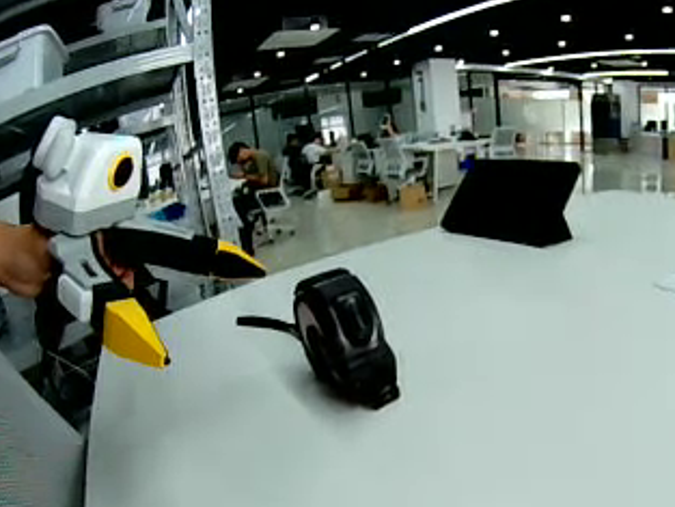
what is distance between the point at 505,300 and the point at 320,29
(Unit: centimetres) 513.5 centimetres
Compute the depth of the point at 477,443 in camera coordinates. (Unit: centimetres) 23.4 centimetres
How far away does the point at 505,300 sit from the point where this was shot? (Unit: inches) 16.4 inches
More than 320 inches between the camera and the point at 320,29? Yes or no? no
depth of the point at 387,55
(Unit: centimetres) 569.4 centimetres
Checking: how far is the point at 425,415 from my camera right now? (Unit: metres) 0.271 metres
